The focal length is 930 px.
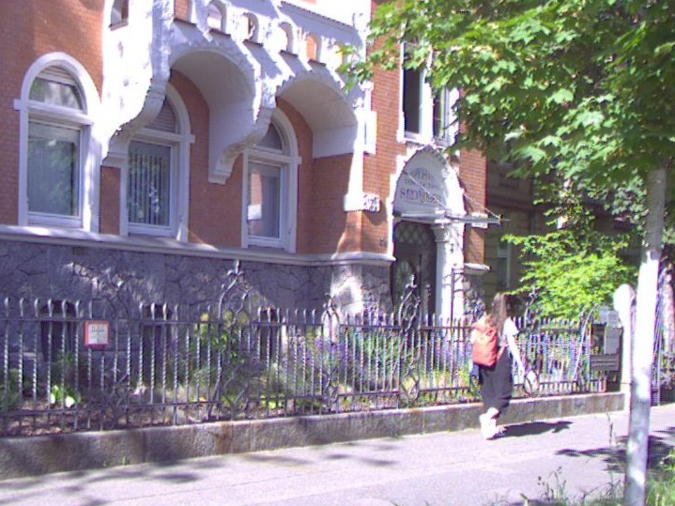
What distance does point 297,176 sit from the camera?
18814mm

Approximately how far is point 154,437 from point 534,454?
4.16 metres

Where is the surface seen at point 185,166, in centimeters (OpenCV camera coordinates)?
(-270, -148, 1654)

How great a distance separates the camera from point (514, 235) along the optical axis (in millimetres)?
22781

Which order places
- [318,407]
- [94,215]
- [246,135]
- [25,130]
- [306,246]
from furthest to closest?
[306,246]
[246,135]
[94,215]
[25,130]
[318,407]

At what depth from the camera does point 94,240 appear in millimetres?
14804

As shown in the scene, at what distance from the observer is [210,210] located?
1696 centimetres

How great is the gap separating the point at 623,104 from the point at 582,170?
0.40 metres

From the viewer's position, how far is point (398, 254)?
19.0m

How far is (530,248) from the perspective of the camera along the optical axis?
2590 cm

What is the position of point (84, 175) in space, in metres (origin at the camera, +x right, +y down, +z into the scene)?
(-4.13, -1.26, 14.94)

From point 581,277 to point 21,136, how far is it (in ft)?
43.6

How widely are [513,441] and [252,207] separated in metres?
8.86

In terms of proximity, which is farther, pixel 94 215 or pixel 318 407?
pixel 94 215

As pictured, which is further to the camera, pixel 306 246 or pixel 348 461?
pixel 306 246

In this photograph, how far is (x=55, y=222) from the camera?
14.4 m

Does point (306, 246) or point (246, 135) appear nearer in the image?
point (246, 135)

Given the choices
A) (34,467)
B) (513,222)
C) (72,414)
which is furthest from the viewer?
(513,222)

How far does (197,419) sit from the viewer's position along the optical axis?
863 cm

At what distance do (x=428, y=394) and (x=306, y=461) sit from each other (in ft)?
13.5

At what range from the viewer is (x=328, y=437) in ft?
32.6

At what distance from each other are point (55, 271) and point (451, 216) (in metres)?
8.68

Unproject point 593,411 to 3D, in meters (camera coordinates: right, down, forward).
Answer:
(3.68, 2.27, 14.59)
